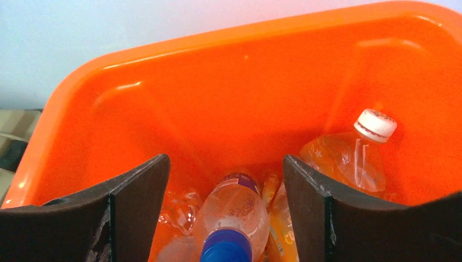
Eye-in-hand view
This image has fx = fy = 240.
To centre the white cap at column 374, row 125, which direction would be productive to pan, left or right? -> right
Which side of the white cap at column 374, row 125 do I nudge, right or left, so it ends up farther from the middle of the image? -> left
